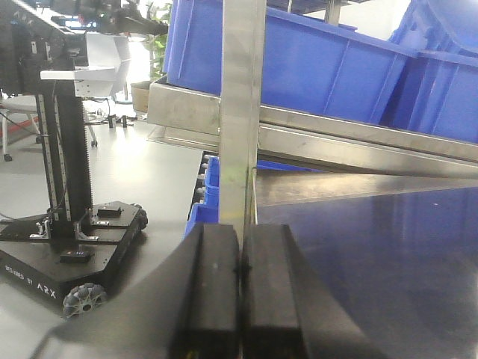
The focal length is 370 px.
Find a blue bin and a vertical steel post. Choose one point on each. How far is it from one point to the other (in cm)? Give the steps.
Blue bin: at (324, 69), depth ≈ 68.3 cm
Vertical steel post: at (243, 15), depth ≈ 53.1 cm
Gap across the image ≈ 16.0 cm
Depth gap = 68.3 - 53.1 = 15.2 cm
Straight-line distance = √(gap across the image² + depth gap²) = √(16.0² + 15.2²) = 22.1 cm
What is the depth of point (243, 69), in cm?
55.6
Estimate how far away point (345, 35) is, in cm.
66.2
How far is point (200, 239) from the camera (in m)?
0.103
